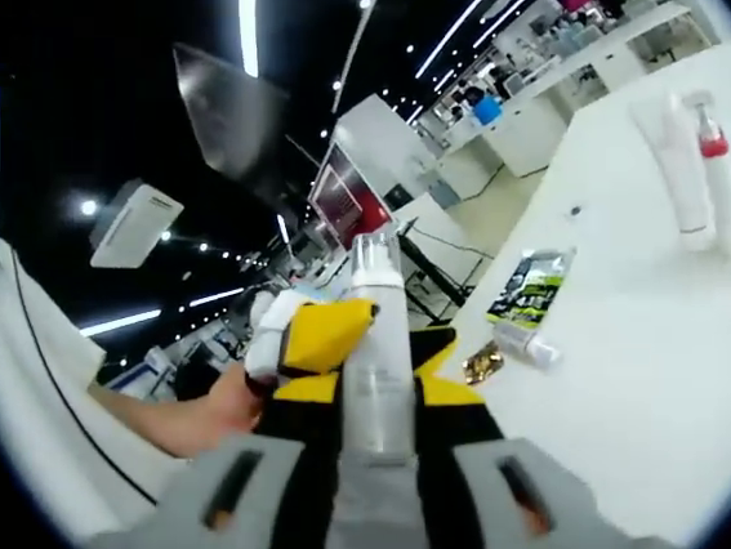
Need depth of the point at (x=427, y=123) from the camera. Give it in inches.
Looks like 189.9 inches.
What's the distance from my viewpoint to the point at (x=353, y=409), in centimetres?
The depth is 9.0 centimetres.
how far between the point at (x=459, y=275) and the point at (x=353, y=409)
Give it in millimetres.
About 2265 millimetres.
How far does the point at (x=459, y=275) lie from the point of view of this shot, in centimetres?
It's about 220.7 centimetres away.
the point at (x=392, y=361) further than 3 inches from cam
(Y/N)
Y
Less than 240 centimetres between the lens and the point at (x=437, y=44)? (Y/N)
N
